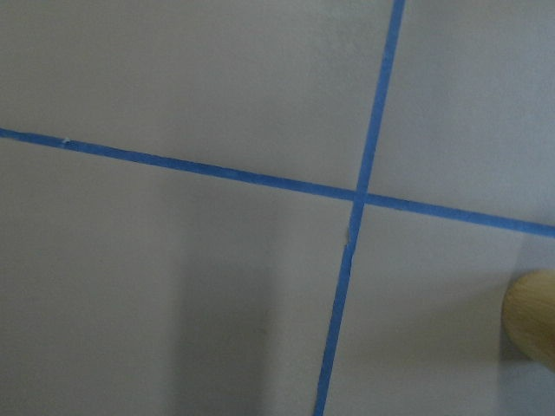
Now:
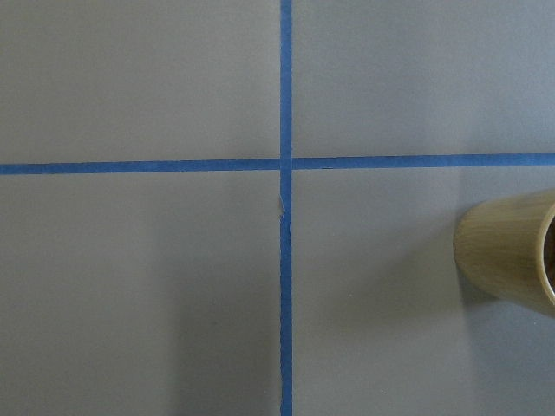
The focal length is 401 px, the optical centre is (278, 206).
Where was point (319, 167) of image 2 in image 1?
[391, 206]
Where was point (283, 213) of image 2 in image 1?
[348, 243]
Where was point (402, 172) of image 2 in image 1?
[469, 226]
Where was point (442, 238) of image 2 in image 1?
[493, 296]
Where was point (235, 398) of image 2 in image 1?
[270, 402]
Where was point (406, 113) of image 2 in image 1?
[484, 171]
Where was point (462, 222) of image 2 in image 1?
[516, 285]
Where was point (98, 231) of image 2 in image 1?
[169, 224]
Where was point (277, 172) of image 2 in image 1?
[351, 203]
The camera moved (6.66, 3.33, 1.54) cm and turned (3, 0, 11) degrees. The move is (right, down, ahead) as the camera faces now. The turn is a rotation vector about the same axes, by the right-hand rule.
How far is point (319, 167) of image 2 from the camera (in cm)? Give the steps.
In image 1: (391, 206)
Lens distortion: small
Without the rotation = (391, 206) rotated by (-3, 0, -11) degrees = (391, 205)
Disparity in x = 391 - 319 = 72 px
Pixels from centre = 391 - 278 = 113 px
Depth = (focal length * move right - pixels from centre * move ahead) / disparity = (401 * 6.66 - 113 * 1.54) / 72 = (2670.66 - 174.02) / 72 = 2496.64 / 72 = 34.7 cm
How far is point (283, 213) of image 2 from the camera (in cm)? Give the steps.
In image 1: (348, 243)
Lens distortion: small
Without the rotation = (348, 243) rotated by (-3, 0, -11) degrees = (356, 250)
Disparity in x = 356 - 283 = 73 px
Pixels from centre = 356 - 278 = 78 px
Depth = (focal length * move right - pixels from centre * move ahead) / disparity = (401 * 6.66 - 78 * 1.54) / 73 = (2670.66 - 120.12) / 73 = 2550.54 / 73 = 34.9 cm
